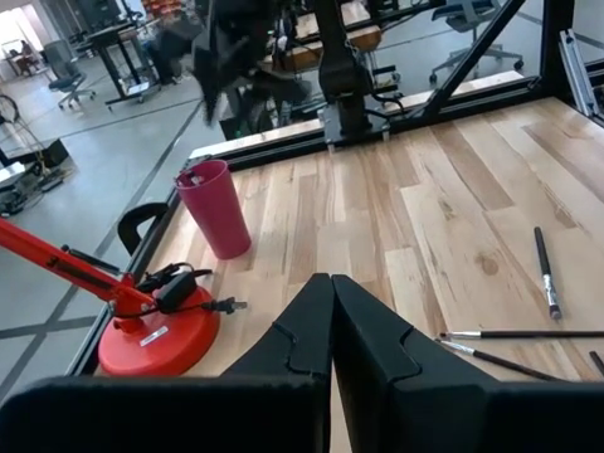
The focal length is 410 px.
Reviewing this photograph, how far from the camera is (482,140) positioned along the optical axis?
0.69 metres

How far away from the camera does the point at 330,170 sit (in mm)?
744

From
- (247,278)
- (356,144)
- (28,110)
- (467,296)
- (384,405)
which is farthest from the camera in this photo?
(28,110)

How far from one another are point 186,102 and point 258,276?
4.56 meters

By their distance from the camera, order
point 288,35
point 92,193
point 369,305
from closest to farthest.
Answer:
point 369,305 → point 288,35 → point 92,193

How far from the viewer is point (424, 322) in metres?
0.42

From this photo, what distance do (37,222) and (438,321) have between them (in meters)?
3.39

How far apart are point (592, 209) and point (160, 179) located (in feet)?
9.71

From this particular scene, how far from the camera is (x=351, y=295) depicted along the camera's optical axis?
9.1cm

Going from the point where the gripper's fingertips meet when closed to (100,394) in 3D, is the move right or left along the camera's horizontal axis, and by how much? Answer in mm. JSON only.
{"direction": "left", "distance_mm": 26}

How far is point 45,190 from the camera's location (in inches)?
139.92

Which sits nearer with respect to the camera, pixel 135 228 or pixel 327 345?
pixel 327 345

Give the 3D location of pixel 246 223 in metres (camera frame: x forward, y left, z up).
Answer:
(0.611, 0.084, 0.005)

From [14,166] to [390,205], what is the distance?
3998 millimetres

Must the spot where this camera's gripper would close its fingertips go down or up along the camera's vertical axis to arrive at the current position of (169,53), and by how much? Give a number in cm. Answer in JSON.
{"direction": "up", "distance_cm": 21.8}

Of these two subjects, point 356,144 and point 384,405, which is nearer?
point 384,405

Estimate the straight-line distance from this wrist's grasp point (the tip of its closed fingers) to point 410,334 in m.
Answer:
0.04

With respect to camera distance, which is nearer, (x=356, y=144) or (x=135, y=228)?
(x=135, y=228)

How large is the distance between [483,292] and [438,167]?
10.92 inches

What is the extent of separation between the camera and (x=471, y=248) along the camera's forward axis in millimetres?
489

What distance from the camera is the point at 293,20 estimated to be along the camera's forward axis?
61.17 inches

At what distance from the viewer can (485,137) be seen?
69.4 centimetres

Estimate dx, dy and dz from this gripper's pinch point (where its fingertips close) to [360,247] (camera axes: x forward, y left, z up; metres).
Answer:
(0.436, -0.069, -0.008)

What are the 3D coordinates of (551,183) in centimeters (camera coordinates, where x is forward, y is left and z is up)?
(54.9, -33.5, 5.8)

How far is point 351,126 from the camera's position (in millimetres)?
789

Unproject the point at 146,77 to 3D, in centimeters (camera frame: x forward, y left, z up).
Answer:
(515.4, 198.1, 189.9)

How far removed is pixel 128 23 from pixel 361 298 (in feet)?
18.62
